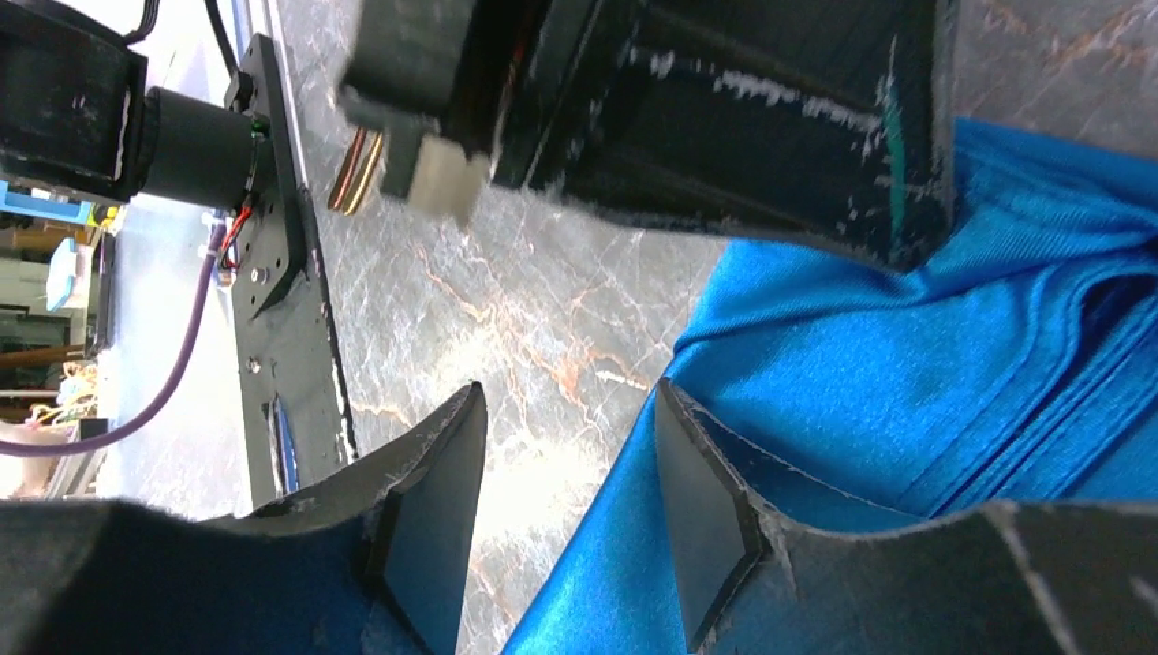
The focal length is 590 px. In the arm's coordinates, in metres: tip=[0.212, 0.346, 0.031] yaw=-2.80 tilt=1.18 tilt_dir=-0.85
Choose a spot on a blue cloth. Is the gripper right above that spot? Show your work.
Blue cloth: pixel (942, 385)
Where the gripper would land: (633, 398)
Offset right in the image ≈ 0.079 m
Offset up in the image ≈ 0.001 m
Image right, in the arm's axes = (cos(yaw), sin(yaw)) = (cos(-2.80), sin(-2.80)) = (-0.942, -0.335)
Image up, in the arm's axes = (-sin(yaw), cos(yaw)) = (0.335, -0.942)
Move = offset right * image right + offset up * image up = 0.079 * (-0.942, -0.335) + 0.001 * (0.335, -0.942) = (-0.074, -0.027) m
Goal = tip + move = (0.212, 0.346) + (-0.074, -0.027) = (0.138, 0.319) m
Distance to move = sqrt((-0.074)^2 + (-0.027)^2) = 0.079 m
Lined up (within 0.02 m)? 0.079 >= 0.02, so no
